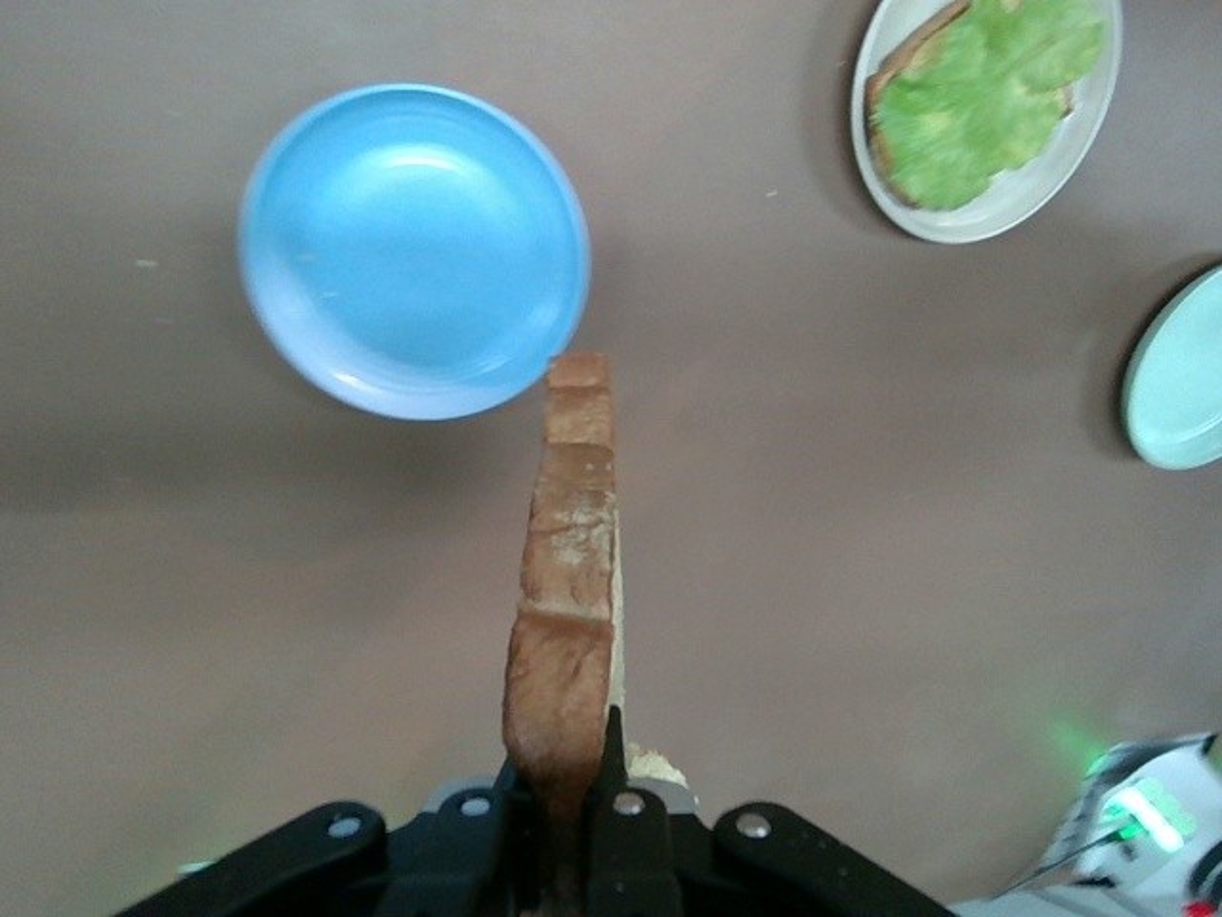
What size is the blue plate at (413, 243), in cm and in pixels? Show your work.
Physical size ≈ 20.3 cm
Opposite edges: (239, 252), (589, 252)
Apparent size = 589 − 239 = 350 px
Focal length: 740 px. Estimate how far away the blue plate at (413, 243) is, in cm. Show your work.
Depth = focal length × physical size ÷ apparent size = 740 × 20.3 ÷ 350 = 42.9 cm
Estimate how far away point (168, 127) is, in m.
0.400
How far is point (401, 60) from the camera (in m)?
0.415
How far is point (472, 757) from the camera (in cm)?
65.7
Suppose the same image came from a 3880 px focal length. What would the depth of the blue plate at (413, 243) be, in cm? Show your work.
Depth = focal length × physical size ÷ apparent size = 3880 × 20.3 ÷ 350 = 225.0 cm
